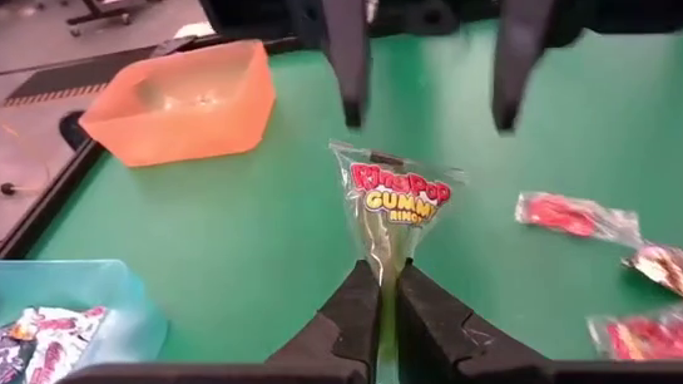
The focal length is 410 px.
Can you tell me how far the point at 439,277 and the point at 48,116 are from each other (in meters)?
3.230

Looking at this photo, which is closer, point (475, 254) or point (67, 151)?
point (475, 254)

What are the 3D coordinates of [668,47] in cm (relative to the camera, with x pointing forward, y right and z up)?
(38.6, 31.4, 13.9)

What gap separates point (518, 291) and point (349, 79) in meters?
0.207

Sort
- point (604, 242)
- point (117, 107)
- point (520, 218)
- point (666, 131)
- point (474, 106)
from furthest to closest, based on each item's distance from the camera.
point (117, 107), point (474, 106), point (666, 131), point (520, 218), point (604, 242)

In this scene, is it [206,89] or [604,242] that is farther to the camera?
[206,89]

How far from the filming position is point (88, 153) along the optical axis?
48.5cm

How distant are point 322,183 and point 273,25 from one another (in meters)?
0.202

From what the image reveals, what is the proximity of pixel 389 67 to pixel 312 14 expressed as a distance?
352 millimetres

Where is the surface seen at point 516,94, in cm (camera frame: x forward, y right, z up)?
(9.7, 4.2, 2.3)

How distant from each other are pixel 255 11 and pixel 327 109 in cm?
27.8

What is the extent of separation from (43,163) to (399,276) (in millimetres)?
2798

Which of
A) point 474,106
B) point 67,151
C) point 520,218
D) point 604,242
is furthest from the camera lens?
point 67,151

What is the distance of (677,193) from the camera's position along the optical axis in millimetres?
275

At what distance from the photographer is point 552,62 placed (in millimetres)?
414

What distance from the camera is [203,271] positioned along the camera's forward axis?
33.0 centimetres

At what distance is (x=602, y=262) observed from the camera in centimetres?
25.3

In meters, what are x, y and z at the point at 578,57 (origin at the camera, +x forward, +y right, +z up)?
(0.409, 0.239, 0.136)

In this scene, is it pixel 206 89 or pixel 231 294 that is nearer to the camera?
pixel 231 294

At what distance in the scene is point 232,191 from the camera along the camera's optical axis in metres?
0.392

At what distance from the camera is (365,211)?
0.347ft

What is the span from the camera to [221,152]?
434mm

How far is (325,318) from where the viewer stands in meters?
0.072
